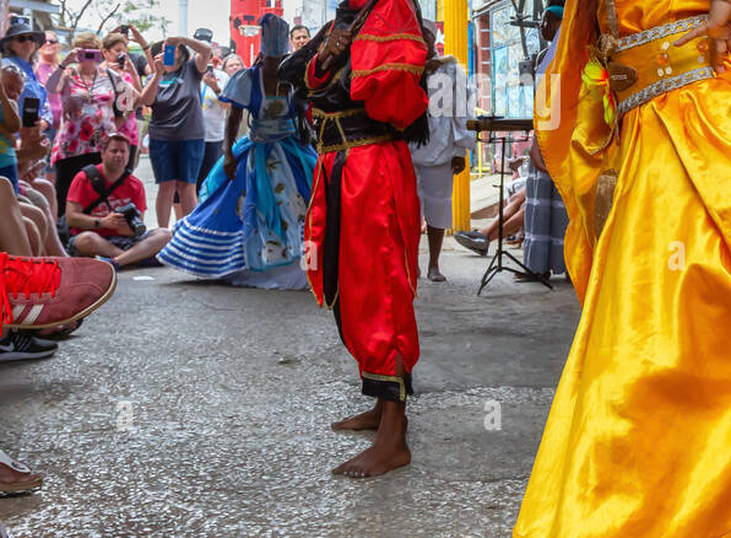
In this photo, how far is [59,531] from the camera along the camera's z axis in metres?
2.89

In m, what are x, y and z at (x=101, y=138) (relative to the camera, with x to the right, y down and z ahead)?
(-2.17, -1.11, 8.23)

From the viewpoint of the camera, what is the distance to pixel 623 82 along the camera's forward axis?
209 cm

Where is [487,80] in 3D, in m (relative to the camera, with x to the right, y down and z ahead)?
(3.32, -5.13, 25.47)

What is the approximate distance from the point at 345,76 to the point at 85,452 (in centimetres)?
161

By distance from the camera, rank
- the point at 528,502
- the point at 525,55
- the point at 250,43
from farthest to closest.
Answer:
1. the point at 250,43
2. the point at 525,55
3. the point at 528,502

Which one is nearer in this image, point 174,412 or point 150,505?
point 150,505

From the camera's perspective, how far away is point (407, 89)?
3393 mm

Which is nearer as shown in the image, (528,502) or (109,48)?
(528,502)

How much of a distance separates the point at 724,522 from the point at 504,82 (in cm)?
2195

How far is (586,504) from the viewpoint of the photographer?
174cm

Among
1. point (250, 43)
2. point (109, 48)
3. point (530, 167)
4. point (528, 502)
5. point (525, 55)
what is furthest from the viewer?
point (250, 43)

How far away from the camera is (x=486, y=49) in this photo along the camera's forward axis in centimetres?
2533

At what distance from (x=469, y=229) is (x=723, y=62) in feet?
30.9

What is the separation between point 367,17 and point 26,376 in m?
2.55

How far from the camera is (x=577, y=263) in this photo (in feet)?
7.67

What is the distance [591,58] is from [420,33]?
1.29 meters

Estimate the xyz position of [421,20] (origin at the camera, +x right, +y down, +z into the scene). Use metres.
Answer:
(0.21, -0.93, 3.48)

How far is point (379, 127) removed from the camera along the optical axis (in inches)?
138

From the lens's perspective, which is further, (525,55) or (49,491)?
(525,55)

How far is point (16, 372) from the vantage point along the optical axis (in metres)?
4.95

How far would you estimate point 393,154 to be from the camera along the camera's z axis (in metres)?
3.51

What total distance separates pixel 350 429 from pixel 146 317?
2.82 metres
